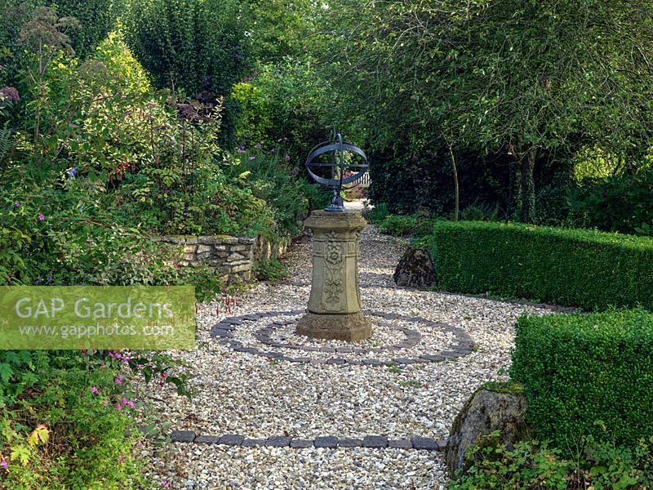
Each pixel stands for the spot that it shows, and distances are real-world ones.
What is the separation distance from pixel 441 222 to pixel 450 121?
1.82m

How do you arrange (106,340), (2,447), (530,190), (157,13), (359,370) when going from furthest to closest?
(157,13)
(530,190)
(359,370)
(106,340)
(2,447)

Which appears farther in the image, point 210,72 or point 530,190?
point 210,72

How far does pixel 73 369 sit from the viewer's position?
128 inches

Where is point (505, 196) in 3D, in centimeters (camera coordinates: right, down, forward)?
(349, -95, 1380)

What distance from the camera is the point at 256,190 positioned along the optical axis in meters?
10.8

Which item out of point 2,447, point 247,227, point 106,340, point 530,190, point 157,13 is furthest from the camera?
point 157,13

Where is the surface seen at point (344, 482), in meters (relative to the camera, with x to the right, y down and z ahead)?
(0.09, 1.21, 3.61)

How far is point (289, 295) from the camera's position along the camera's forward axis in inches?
340

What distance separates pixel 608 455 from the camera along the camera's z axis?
10.8 ft

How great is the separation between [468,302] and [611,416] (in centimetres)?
495

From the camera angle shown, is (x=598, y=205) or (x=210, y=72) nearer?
(x=598, y=205)

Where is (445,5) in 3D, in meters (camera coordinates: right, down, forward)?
(1.61, -3.25, 9.59)

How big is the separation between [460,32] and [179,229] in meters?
4.66

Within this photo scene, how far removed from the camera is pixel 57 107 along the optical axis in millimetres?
3953

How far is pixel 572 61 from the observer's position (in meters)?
9.05

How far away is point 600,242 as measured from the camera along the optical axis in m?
7.49

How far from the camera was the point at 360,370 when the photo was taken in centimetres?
549

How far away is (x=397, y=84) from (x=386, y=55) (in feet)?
1.42

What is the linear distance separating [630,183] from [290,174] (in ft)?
24.7

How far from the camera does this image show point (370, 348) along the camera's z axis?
242 inches

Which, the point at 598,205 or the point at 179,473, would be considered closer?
the point at 179,473

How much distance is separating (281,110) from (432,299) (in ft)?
30.0
